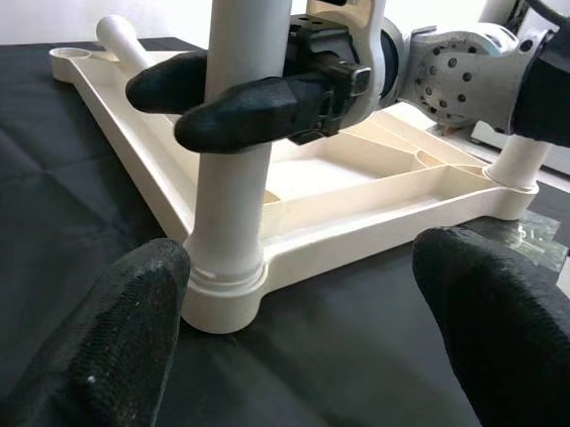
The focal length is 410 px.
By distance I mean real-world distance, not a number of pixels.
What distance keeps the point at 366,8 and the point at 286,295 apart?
183 millimetres

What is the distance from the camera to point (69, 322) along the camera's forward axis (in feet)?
0.217

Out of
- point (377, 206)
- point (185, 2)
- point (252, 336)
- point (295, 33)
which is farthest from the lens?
point (185, 2)

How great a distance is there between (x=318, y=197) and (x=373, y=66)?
0.143 meters

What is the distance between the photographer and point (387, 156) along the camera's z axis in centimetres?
44.7

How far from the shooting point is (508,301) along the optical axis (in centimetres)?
7.0

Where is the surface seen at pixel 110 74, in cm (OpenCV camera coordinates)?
(-23.3, -18.6, 53.0)

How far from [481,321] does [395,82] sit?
0.208 metres

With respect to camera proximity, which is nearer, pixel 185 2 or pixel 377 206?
pixel 377 206

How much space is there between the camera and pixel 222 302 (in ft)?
0.758

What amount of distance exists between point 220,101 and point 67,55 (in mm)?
500

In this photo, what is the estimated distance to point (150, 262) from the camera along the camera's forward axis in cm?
8.2

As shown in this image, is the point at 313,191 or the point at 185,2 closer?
the point at 313,191

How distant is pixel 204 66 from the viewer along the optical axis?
0.206 meters

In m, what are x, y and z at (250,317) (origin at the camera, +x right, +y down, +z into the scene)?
(-0.022, 0.064, 0.252)

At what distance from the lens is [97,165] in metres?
0.376

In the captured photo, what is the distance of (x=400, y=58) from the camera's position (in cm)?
24.9

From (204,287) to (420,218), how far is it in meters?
0.202

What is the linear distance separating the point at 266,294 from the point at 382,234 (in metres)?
0.106

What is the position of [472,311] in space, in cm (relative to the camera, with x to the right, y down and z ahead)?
(3.5, 1.9, 7.8)

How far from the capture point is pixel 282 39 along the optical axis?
0.169 metres

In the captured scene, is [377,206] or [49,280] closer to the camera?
[49,280]

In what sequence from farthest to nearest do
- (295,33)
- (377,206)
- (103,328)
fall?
(377,206), (295,33), (103,328)
